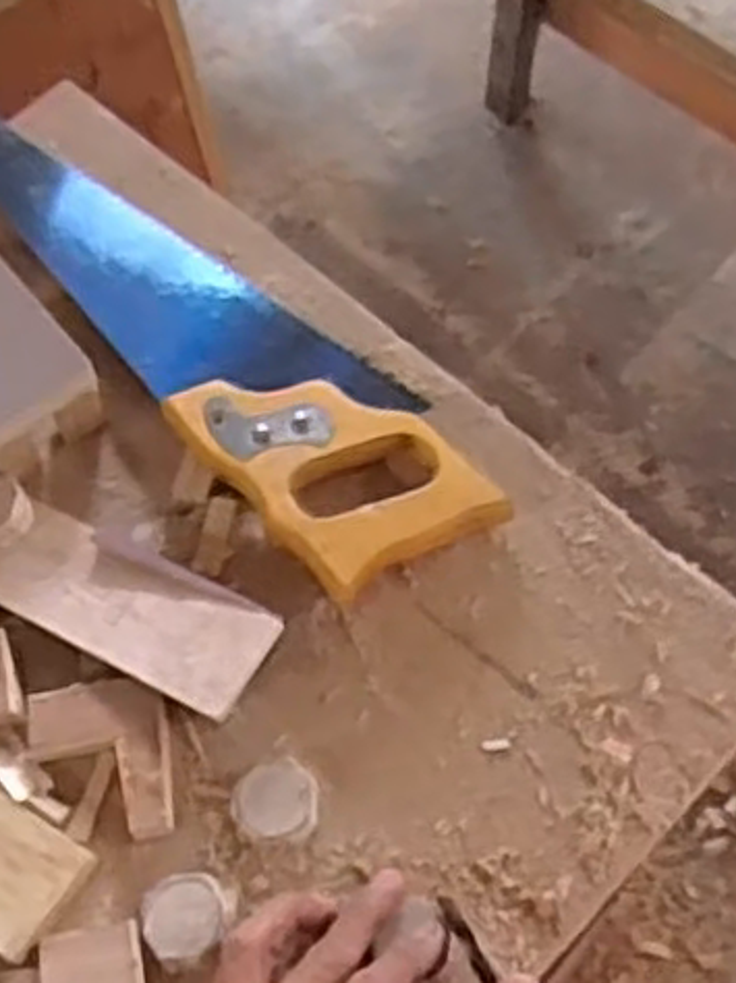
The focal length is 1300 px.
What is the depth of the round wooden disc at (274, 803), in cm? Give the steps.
Opposite edges: (229, 798), (320, 798)
Physical span ≈ 3.9 cm
Apparent span = 320 - 229 = 91 px
Distance from the camera = focal length × physical span / apparent span = 1300 × 3.9 / 91 = 55.7 cm
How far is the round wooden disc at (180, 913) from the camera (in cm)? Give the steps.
Opposite edges: (186, 872), (186, 965)
Physical span ≈ 3.8 cm
Apparent span = 965 - 872 = 93 px
Distance from the camera = focal length × physical span / apparent span = 1300 × 3.8 / 93 = 53.1 cm
